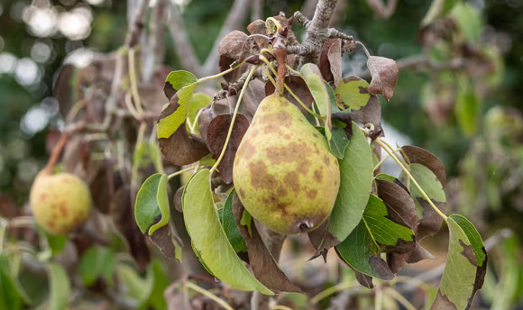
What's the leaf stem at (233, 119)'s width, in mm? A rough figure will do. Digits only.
2

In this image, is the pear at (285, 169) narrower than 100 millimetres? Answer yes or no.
Yes

